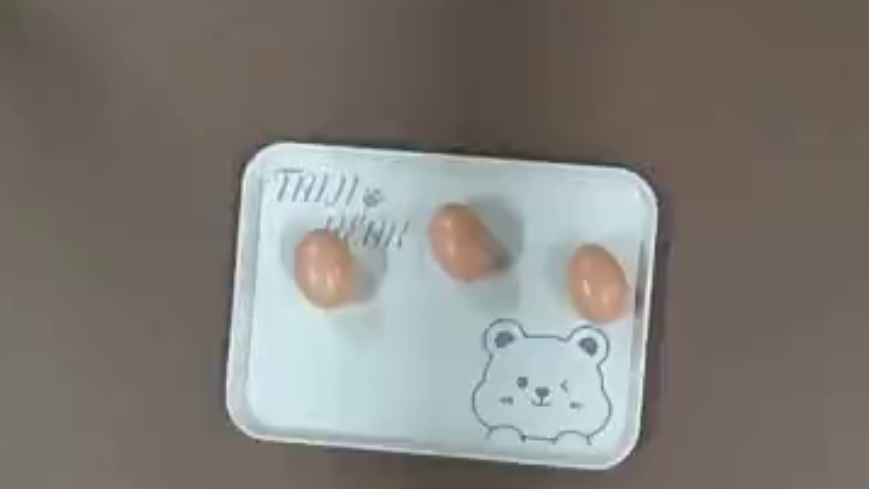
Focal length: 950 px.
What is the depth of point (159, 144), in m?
0.717
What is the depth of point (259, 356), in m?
0.710
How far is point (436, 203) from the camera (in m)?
0.706
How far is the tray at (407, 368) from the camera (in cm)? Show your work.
Real size ~ 31.1 cm
Edge pixels: (235, 289), (648, 321)
Size in pixels = sqrt((648 - 235)**2 + (321 - 289)**2) = 414 px
Distance = focal length * real size / size in pixels = 950 * 31.1 / 414 = 71.4 cm
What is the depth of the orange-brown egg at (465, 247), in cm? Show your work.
Real size ~ 5.7 cm
Edge pixels: (439, 211), (485, 276)
Size in pixels = sqrt((485 - 439)**2 + (276 - 211)**2) = 80 px
Distance = focal length * real size / size in pixels = 950 * 5.7 / 80 = 67.7 cm
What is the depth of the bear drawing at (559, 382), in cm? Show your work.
Real size ~ 9.2 cm
Edge pixels: (482, 376), (605, 387)
Size in pixels = sqrt((605 - 482)**2 + (387 - 376)**2) = 123 px
Distance = focal length * real size / size in pixels = 950 * 9.2 / 123 = 71.1 cm
